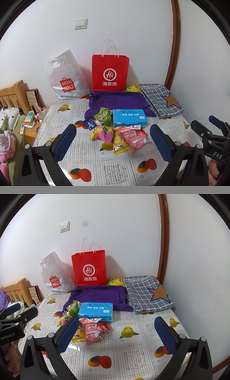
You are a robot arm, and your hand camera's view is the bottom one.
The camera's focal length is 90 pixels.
Q1. How far is the spot at pixel column 81, row 245 to the tabletop seen at column 129, row 358? A rough figure will do.
A1. Best guess: 75 centimeters.

Q2. So how far away from us is the spot at pixel column 68, row 273 in this picture? A rough figure will do.
A2. 57 centimeters.

Q3. What distance is the spot at pixel column 158, row 241 from the camera at? A rough figure will do.
A3. Approximately 59 centimeters.

Q4. So how much further back is the spot at pixel column 165, row 276 than the tabletop seen at column 129, row 358, then? A rough figure will do.
A4. I'd say 43 centimeters.

Q5. Range to the spot at pixel column 81, row 245? A rough figure will do.
A5. About 57 centimeters.

Q6. From where the camera sits, does the spot at pixel column 67, row 262 lie nearer than the spot at pixel column 71, row 330? Answer yes or no.
A6. no

Q7. How far off is the spot at pixel column 165, row 246 from whoever took this picture? A rough figure will do.
A7. 57 centimeters, roughly.

